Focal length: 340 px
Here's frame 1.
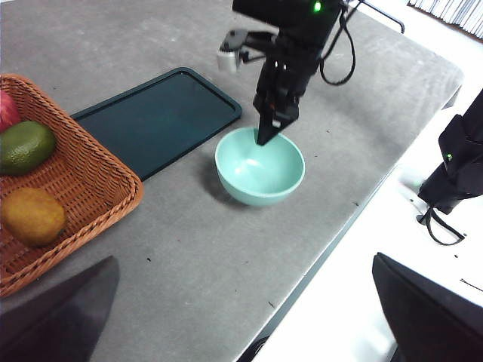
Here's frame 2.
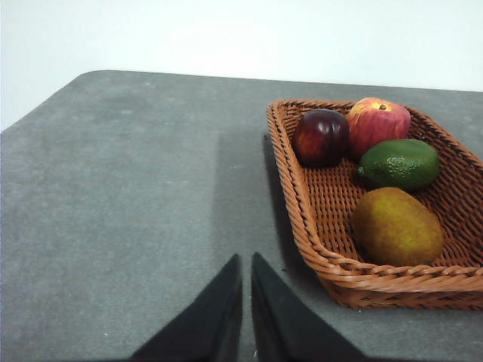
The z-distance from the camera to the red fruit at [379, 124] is 367 mm.
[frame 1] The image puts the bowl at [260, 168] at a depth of 517 mm.
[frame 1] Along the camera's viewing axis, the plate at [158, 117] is 567 mm out.
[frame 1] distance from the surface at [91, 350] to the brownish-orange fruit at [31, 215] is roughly 320 mm
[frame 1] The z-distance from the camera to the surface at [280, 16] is 358 mm.
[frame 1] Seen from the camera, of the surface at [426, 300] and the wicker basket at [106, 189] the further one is the wicker basket at [106, 189].
